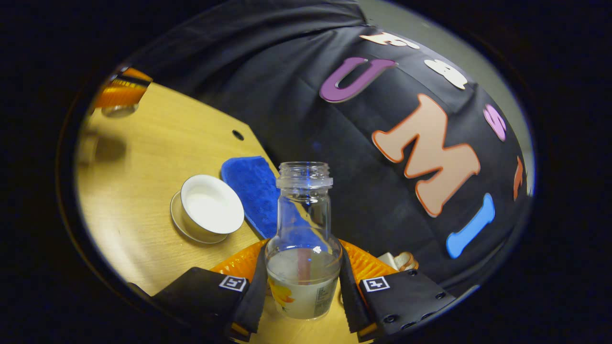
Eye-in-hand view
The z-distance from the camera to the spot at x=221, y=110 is 56.9 cm.
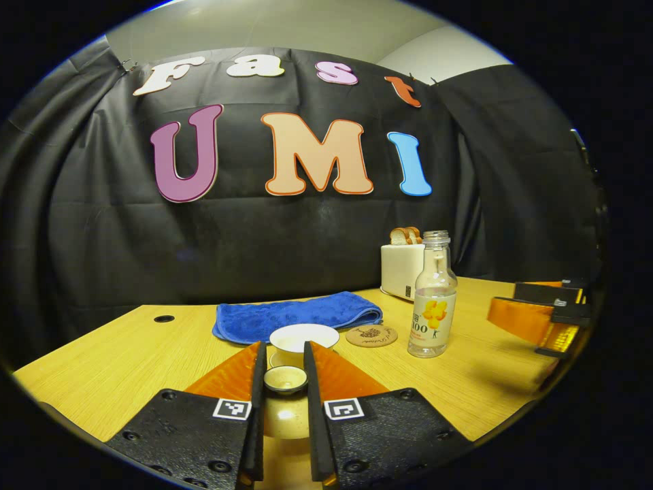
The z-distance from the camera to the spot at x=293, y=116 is 55.3 cm.
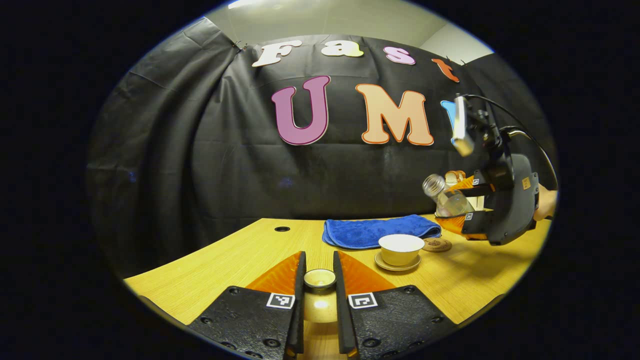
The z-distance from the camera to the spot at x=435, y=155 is 54.2 cm.
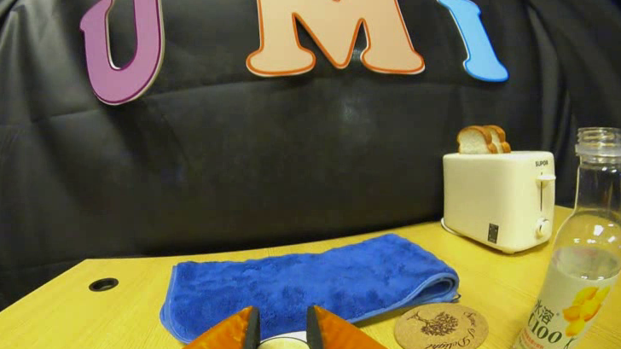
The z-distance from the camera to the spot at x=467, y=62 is 48.2 cm.
